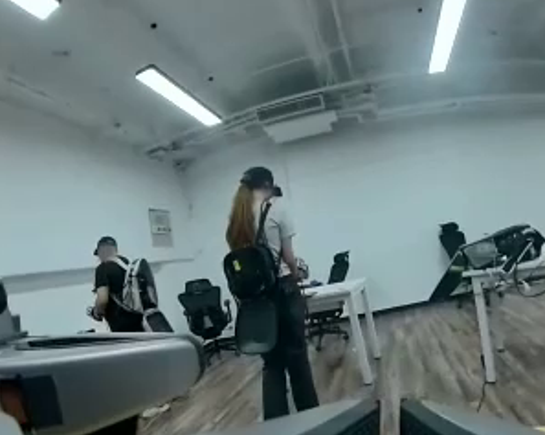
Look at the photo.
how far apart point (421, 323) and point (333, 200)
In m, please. 2.09 metres.
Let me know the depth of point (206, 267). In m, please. 4.72 metres.
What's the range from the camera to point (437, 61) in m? 2.30 metres.
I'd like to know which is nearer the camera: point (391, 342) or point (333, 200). Point (391, 342).
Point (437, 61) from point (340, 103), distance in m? 1.38 metres.
